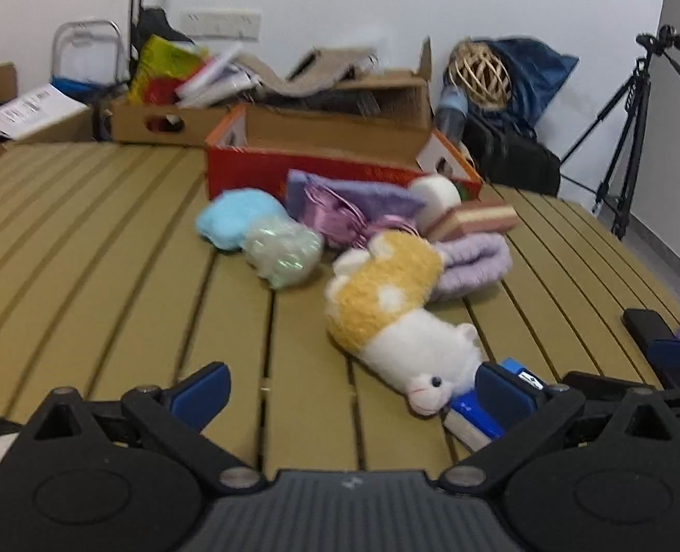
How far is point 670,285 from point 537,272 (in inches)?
80.06

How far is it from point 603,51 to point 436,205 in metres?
1.211

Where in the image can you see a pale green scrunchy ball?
[281, 248]

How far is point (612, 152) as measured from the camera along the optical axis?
3.757 ft

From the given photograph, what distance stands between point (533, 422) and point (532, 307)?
1.032 ft

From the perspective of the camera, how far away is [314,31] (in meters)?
0.953

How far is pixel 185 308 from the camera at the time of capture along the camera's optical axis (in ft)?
0.920

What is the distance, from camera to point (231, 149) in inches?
15.14

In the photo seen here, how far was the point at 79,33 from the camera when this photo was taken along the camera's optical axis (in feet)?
2.805

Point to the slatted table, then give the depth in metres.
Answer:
(97, 245), 0.326 metres

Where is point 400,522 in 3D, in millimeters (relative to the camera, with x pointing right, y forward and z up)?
(9, 49, -37)

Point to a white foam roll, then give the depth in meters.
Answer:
[436, 190], 0.375 meters

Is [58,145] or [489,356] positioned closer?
[489,356]

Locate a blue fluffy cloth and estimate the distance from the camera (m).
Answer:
(237, 218), 0.341 m

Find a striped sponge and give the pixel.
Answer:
(476, 220)

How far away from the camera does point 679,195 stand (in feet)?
5.249

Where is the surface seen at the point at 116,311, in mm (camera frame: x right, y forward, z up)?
(-173, 264, -28)

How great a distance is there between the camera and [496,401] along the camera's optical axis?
0.114 metres

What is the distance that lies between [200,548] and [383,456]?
0.601 ft

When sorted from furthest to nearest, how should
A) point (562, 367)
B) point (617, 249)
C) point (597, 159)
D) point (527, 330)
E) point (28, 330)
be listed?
point (597, 159), point (617, 249), point (527, 330), point (562, 367), point (28, 330)

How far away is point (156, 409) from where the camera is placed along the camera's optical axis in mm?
82

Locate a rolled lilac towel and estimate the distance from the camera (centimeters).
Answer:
(473, 263), 31.9 centimeters

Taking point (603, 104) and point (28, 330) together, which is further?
point (603, 104)
